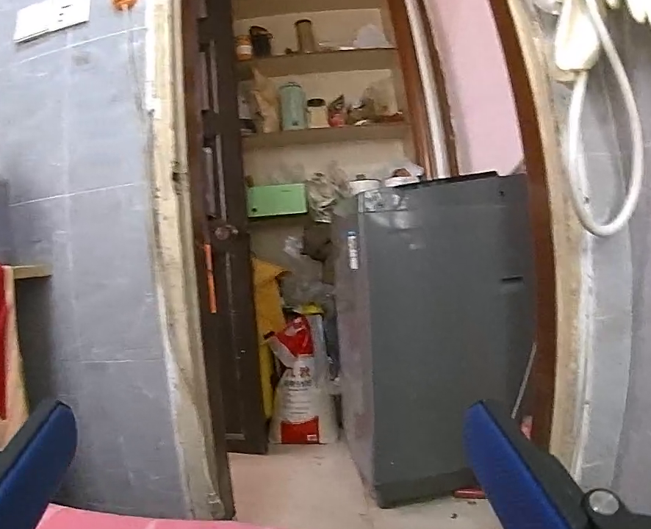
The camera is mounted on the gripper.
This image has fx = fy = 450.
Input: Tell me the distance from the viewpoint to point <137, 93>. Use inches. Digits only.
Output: 27
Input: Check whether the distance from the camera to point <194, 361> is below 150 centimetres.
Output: Yes.
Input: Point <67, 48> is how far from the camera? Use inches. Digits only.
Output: 26
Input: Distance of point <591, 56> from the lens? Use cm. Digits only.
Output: 57
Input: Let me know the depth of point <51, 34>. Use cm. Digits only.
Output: 67
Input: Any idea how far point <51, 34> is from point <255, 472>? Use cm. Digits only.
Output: 137
